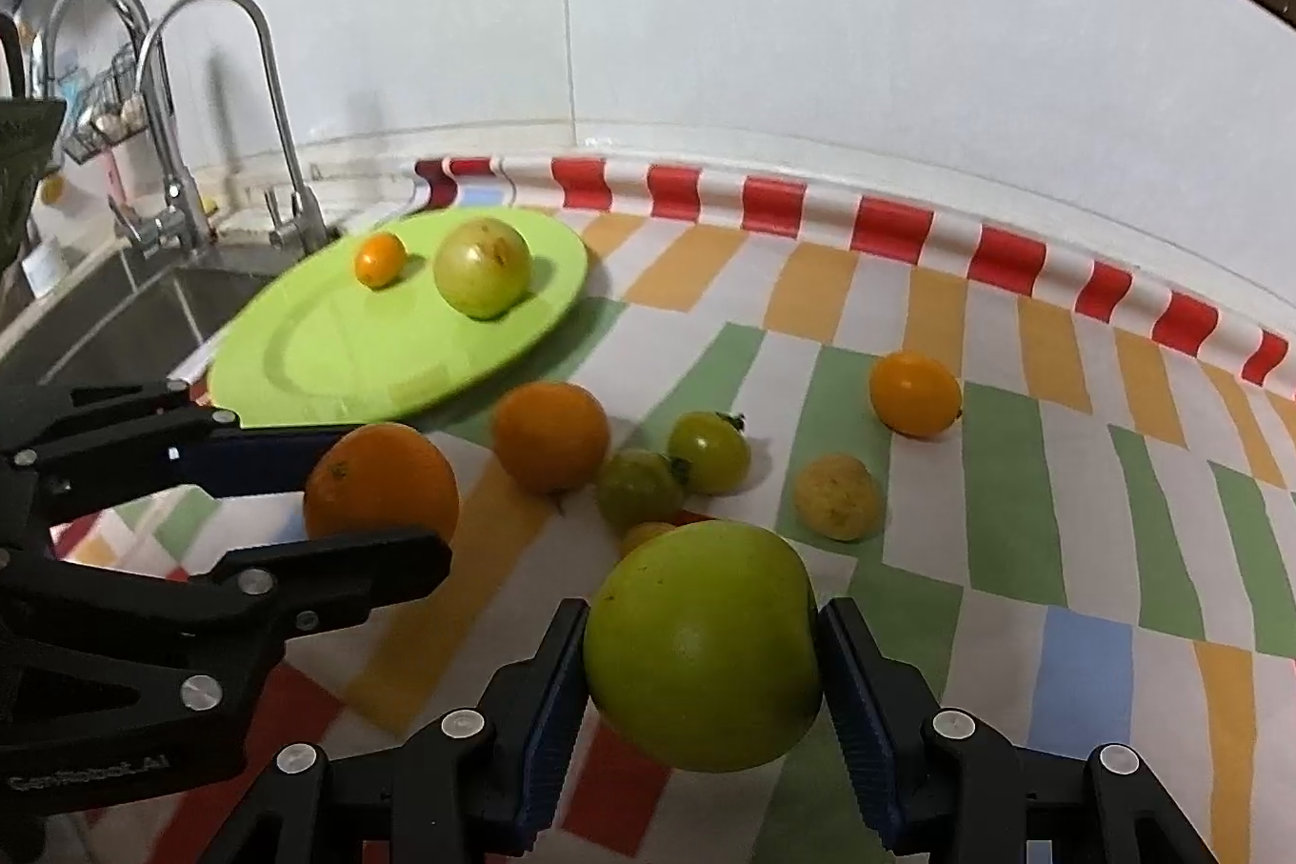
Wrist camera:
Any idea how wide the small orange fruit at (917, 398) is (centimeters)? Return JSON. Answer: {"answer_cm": 3.8}
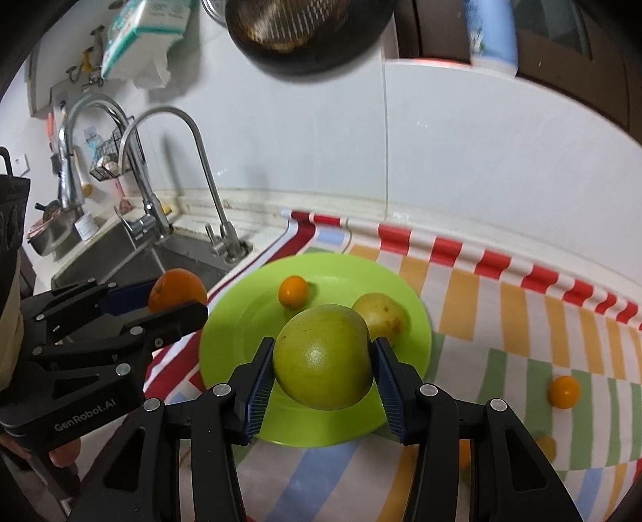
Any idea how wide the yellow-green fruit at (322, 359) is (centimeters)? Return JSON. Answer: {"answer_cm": 4.2}
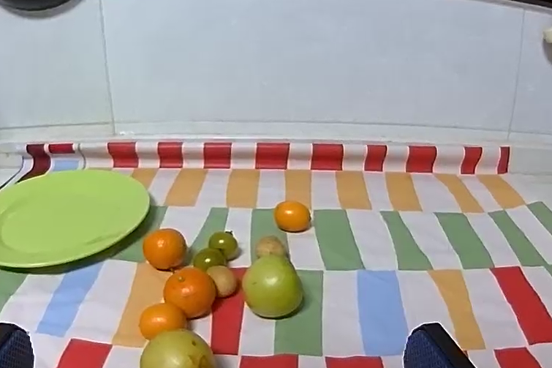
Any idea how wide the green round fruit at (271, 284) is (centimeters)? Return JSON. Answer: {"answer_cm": 4.5}
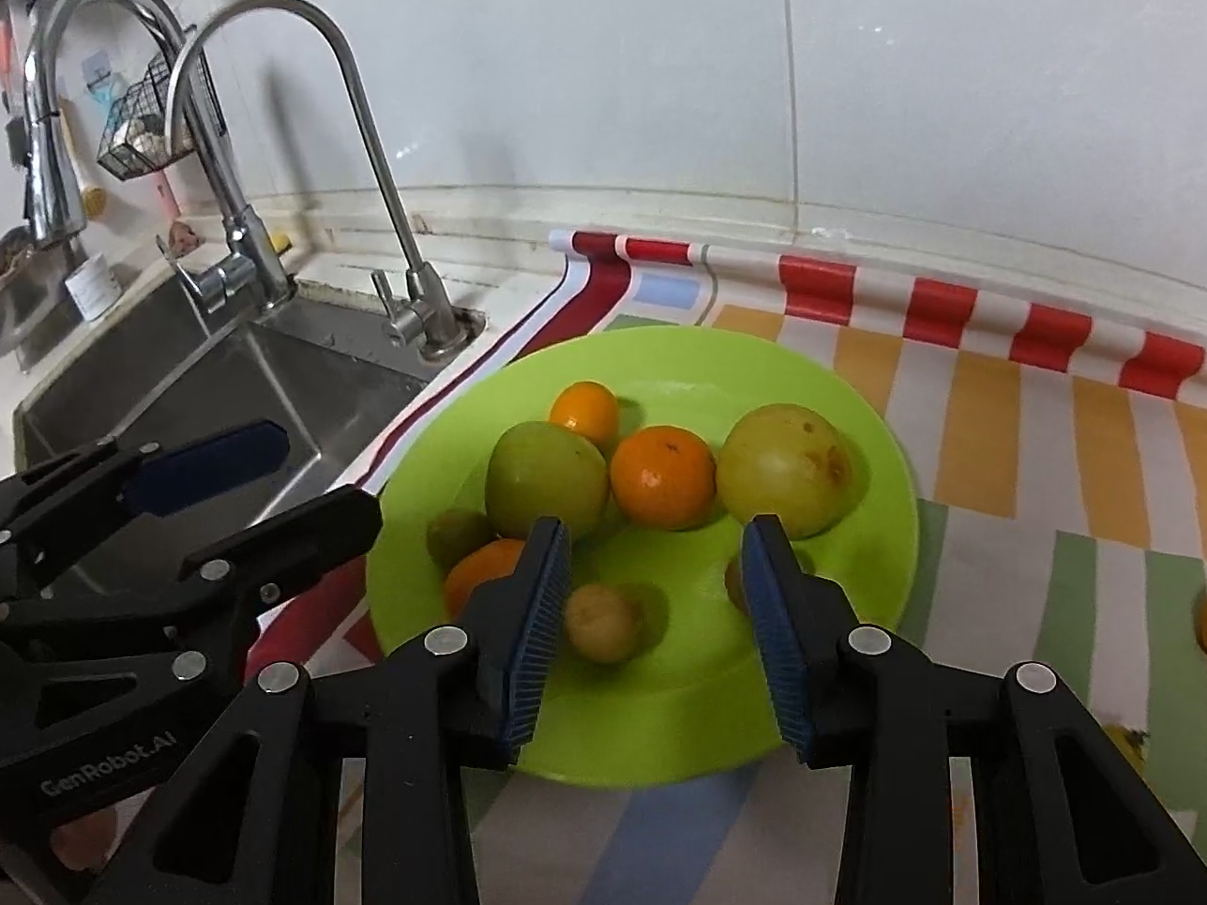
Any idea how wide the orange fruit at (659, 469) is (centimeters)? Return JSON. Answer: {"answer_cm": 3.9}
